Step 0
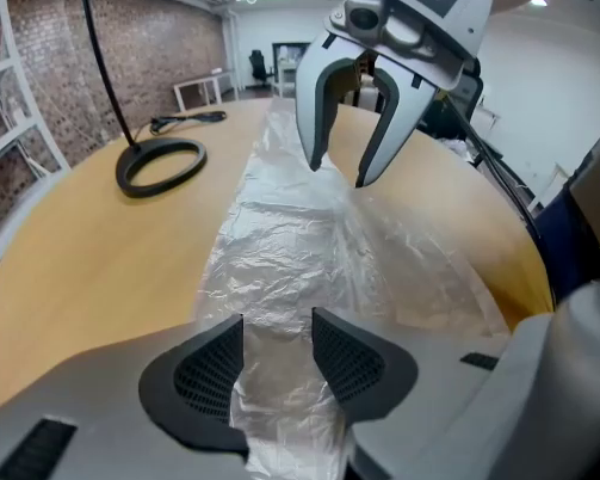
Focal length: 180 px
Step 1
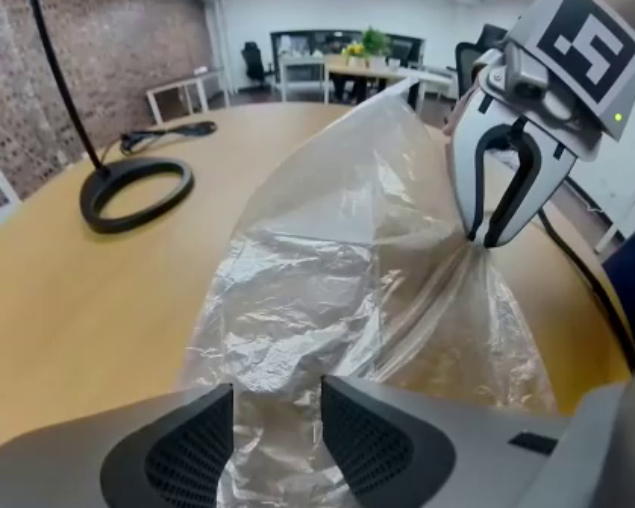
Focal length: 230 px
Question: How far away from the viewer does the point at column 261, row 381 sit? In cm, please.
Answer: From the lens, the point at column 261, row 381 is about 10.8 centimetres away.

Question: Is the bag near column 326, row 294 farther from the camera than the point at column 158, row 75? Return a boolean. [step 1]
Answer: False

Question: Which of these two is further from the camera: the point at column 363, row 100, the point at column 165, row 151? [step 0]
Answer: Checking the point at column 363, row 100 against the point at column 165, row 151, the farther from the camera turns out to be the point at column 363, row 100.

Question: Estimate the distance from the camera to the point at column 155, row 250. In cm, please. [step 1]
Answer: From where the picture was taken, the point at column 155, row 250 is about 16.5 centimetres away.

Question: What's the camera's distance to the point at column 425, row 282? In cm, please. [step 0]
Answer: The point at column 425, row 282 has a depth from the camera of 13.8 centimetres.

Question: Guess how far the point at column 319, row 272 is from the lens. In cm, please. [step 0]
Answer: The distance between the lens and the point at column 319, row 272 is 13.8 centimetres.

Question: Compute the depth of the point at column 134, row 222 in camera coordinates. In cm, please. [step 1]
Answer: The estimated depth of the point at column 134, row 222 from the camera is 18.3 centimetres.

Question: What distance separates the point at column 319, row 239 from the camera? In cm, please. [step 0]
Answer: The picture puts the point at column 319, row 239 at a depth of 15.5 centimetres.

